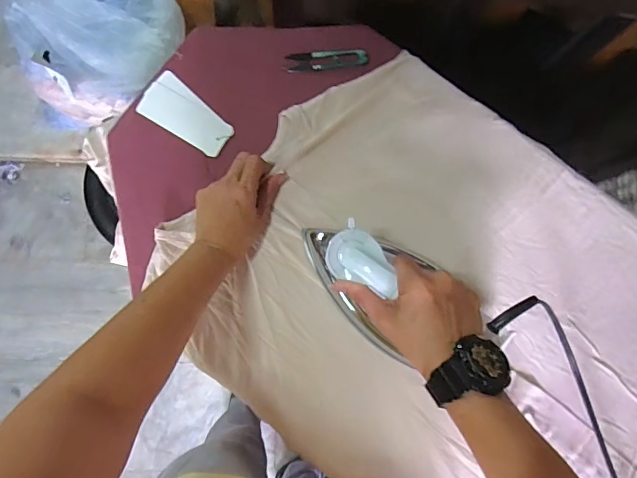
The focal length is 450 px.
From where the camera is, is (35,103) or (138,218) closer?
(138,218)

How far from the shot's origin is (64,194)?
136.4cm

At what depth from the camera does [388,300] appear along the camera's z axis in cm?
40.8

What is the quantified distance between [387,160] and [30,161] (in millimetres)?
1299

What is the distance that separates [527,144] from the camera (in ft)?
1.791

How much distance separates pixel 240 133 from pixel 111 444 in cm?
37.3

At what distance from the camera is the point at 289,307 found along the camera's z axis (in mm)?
536

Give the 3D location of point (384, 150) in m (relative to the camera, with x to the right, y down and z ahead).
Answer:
(0.080, -0.108, 0.546)

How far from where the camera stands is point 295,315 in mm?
534

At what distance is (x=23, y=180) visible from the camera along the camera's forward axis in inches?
54.19

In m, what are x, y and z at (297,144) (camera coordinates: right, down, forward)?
(-0.026, -0.115, 0.548)

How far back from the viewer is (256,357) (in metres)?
0.529

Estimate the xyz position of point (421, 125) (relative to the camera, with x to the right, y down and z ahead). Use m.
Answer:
(0.126, -0.138, 0.544)

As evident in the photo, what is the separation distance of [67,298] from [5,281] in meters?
0.176

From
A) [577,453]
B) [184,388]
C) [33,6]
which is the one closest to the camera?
[577,453]

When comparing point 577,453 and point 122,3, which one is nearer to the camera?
point 577,453

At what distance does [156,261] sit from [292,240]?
0.165 metres

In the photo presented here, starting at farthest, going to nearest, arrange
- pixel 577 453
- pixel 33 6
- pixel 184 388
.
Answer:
pixel 184 388 → pixel 33 6 → pixel 577 453

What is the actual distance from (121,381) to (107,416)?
37 millimetres

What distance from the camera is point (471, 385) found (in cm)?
35.5

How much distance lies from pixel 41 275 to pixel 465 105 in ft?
4.331

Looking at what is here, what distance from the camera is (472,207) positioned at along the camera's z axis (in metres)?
0.538

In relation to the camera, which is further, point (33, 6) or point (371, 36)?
point (33, 6)
